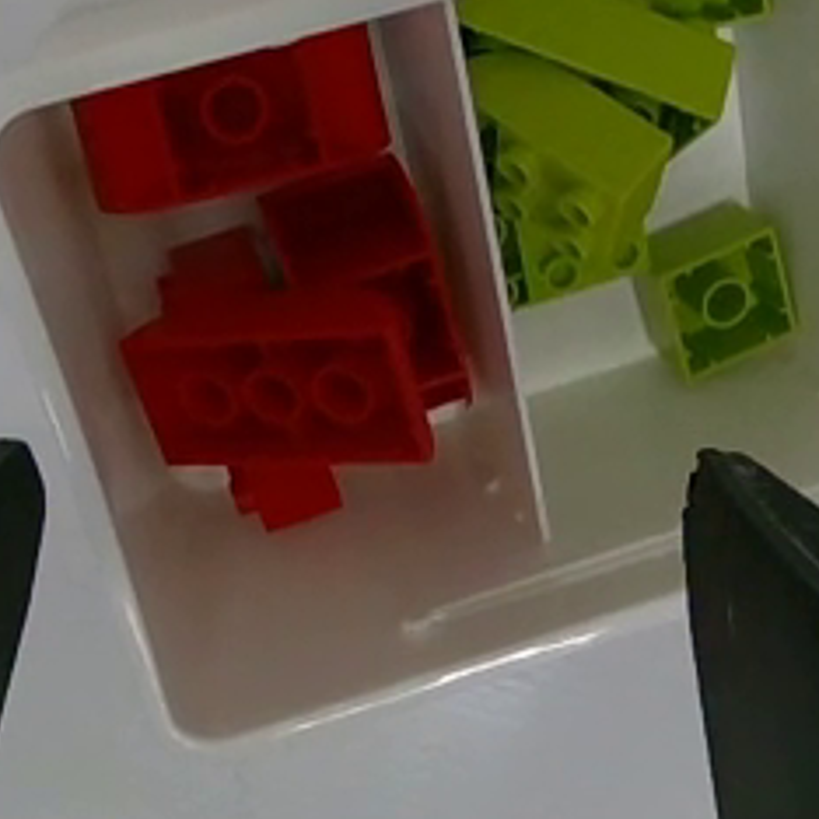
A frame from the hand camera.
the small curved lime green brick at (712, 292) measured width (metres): 0.037
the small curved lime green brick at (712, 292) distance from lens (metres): 0.346
